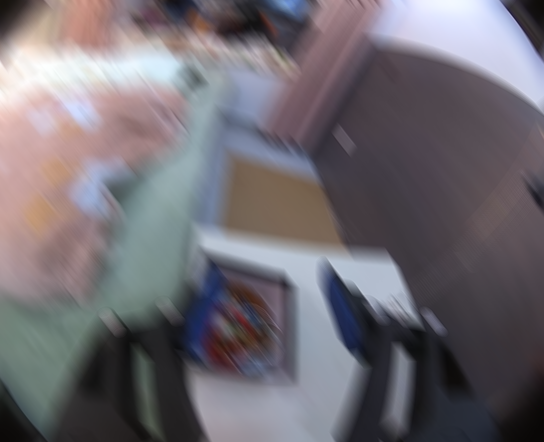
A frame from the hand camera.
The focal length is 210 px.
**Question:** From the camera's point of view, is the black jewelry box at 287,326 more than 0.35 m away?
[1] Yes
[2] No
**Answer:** [2]

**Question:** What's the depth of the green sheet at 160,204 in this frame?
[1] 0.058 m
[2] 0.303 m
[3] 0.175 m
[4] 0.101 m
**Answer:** [2]

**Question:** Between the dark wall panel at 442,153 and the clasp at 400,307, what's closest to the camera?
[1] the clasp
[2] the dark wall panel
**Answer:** [1]

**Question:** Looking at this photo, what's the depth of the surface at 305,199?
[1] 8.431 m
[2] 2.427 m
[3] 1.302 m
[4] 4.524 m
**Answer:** [3]

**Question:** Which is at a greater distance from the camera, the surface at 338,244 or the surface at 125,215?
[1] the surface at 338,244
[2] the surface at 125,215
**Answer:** [1]

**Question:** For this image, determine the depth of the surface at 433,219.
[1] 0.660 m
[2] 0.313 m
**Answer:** [1]

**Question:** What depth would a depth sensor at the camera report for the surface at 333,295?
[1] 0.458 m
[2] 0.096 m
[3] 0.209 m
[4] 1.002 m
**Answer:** [2]

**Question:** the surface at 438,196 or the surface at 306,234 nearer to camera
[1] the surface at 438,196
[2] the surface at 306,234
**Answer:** [1]

